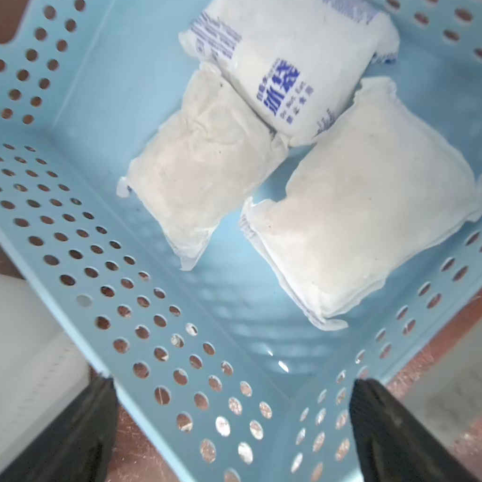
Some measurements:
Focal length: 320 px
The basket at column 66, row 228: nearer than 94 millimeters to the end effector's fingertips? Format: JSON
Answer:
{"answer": false}
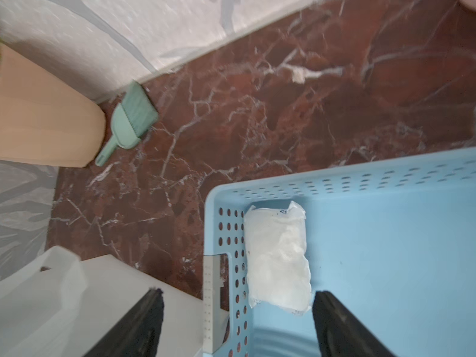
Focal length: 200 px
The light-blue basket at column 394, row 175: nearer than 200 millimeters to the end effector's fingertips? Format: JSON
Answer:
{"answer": true}
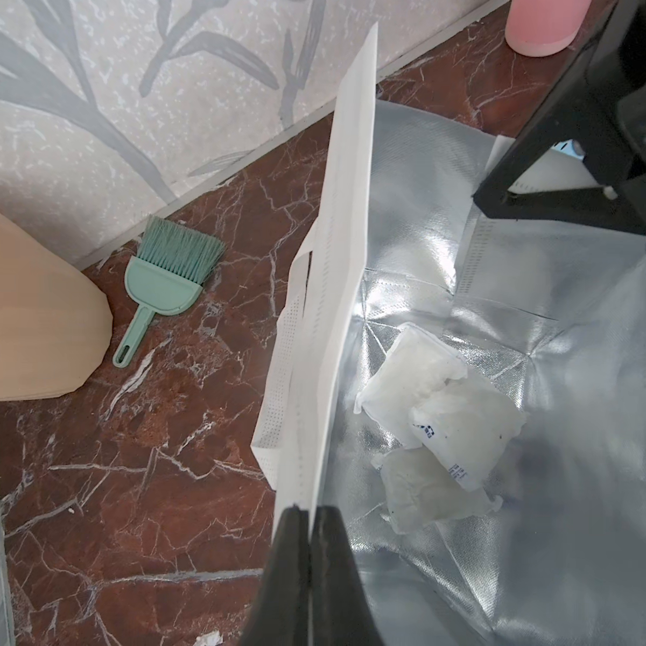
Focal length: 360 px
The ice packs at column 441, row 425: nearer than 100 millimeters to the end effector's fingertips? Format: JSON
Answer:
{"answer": false}
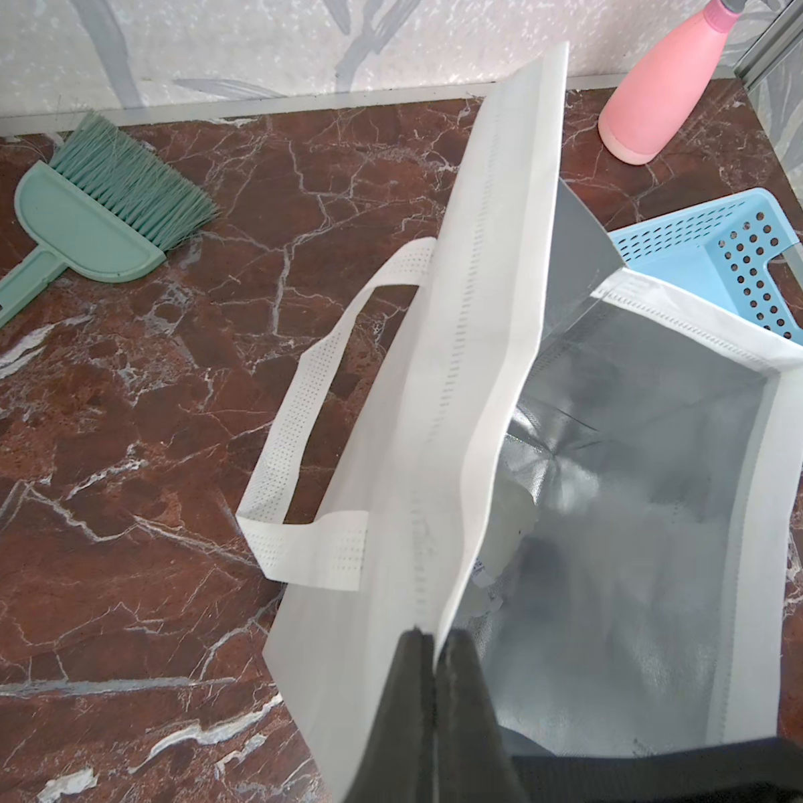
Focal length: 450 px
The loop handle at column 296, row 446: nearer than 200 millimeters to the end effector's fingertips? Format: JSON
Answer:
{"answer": false}
